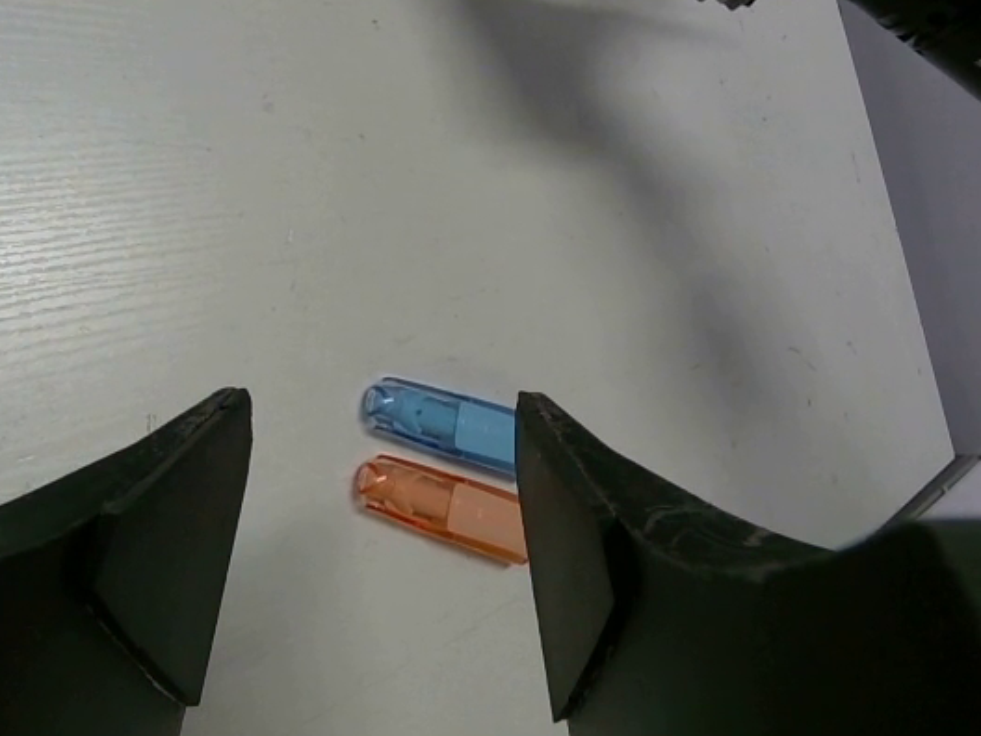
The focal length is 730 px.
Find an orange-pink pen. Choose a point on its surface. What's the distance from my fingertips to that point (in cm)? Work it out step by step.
Where the fingertips would meet: at (379, 407), depth: about 14.9 cm
Orange-pink pen: at (470, 513), depth: about 28.1 cm
Forward = object depth - fingertip depth = 28.1 - 14.9 = 13.2 cm
Right of the fingertips: about 3.0 cm
Down from the fingertips: about 5.6 cm
Straight-line distance = sqrt(forward^2 + right^2 + down^2) = sqrt(13.2^2 + 3.0^2 + 5.6^2) = 14.6 cm
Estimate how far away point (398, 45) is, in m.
0.31
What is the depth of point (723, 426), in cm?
41.3
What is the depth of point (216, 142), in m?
0.26
